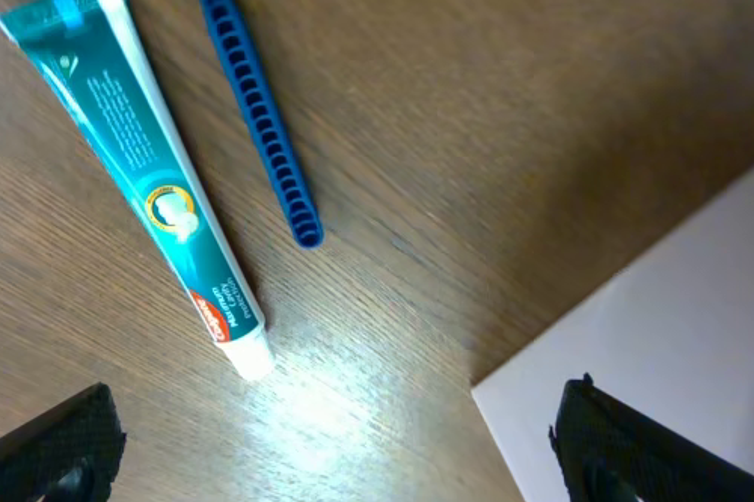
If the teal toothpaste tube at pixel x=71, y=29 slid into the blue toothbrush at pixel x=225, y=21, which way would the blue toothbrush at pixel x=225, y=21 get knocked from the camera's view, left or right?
right

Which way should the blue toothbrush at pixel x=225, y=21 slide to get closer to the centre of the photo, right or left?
right

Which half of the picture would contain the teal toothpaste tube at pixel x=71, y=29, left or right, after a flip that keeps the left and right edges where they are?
left

